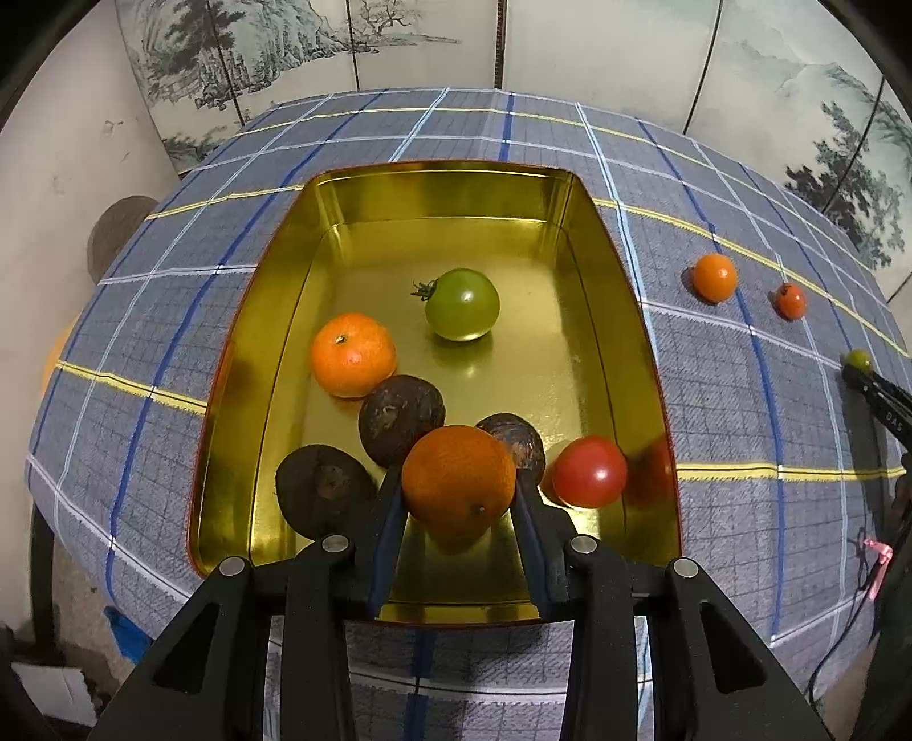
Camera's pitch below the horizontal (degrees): 61 degrees
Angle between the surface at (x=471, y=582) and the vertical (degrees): 89 degrees
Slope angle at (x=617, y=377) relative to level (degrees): 88 degrees
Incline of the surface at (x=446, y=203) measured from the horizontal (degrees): 89 degrees
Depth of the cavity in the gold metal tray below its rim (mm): 45 millimetres
